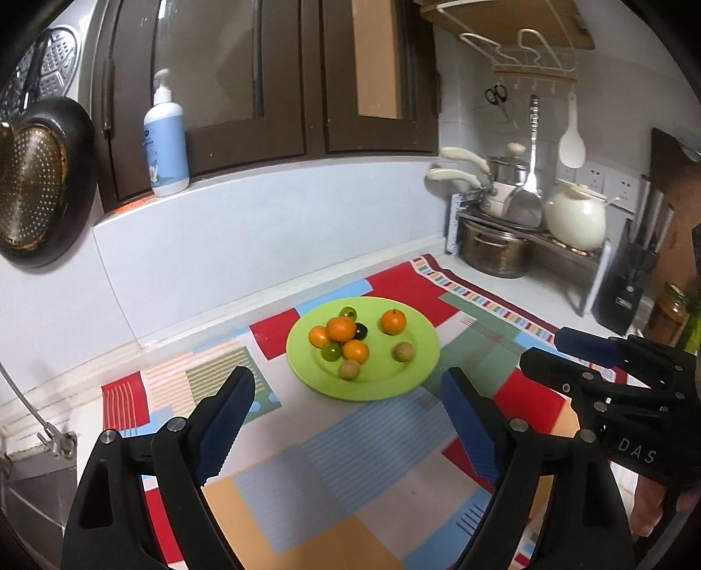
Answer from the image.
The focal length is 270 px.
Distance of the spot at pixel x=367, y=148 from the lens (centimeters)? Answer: roughly 51.0 cm
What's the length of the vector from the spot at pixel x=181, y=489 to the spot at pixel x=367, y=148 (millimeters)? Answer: roughly 597 mm
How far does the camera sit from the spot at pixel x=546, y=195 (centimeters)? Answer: roughly 53.1 cm
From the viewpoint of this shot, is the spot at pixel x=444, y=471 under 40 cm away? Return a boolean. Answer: true
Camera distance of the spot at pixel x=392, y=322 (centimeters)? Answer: roughly 40.0 cm
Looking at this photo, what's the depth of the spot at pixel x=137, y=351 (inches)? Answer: roughly 12.8 in
